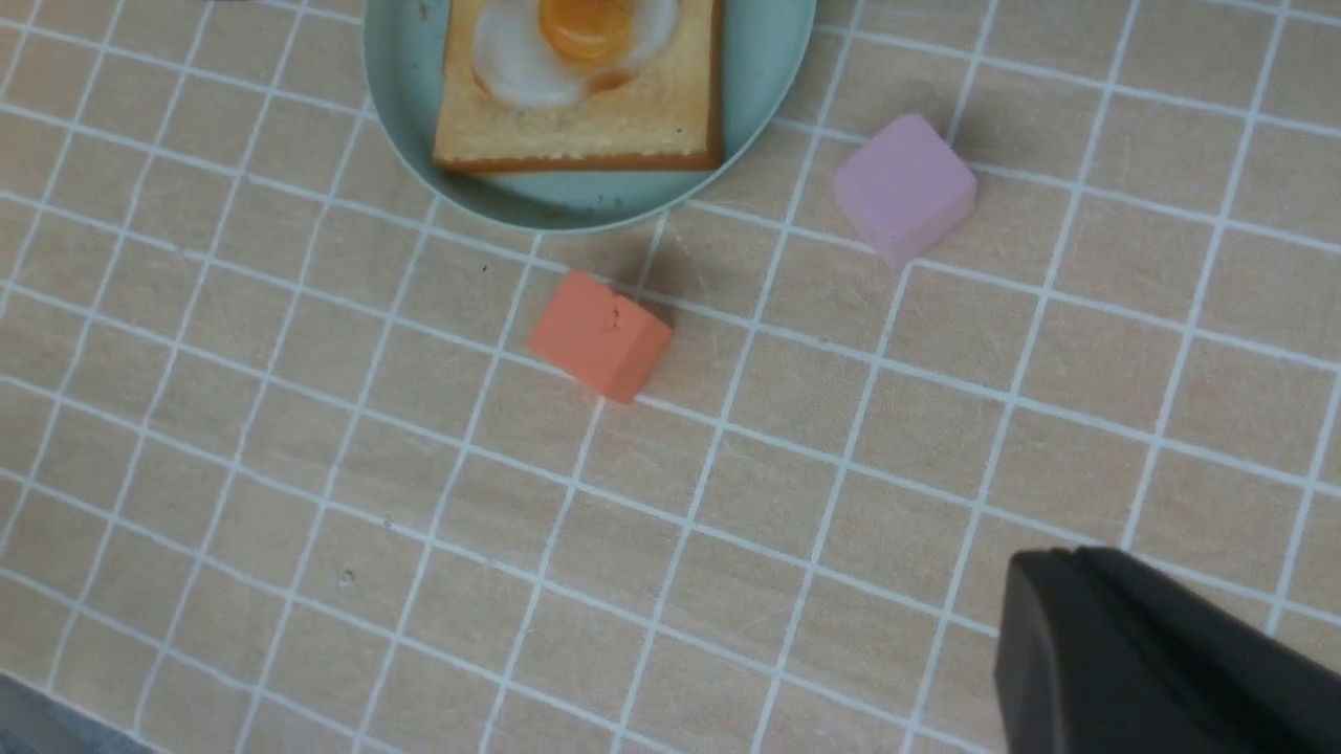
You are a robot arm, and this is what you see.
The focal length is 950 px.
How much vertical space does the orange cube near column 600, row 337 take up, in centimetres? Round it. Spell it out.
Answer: Three centimetres
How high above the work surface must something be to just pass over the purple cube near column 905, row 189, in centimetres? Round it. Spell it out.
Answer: Three centimetres
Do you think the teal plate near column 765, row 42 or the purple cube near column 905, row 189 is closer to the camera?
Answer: The purple cube
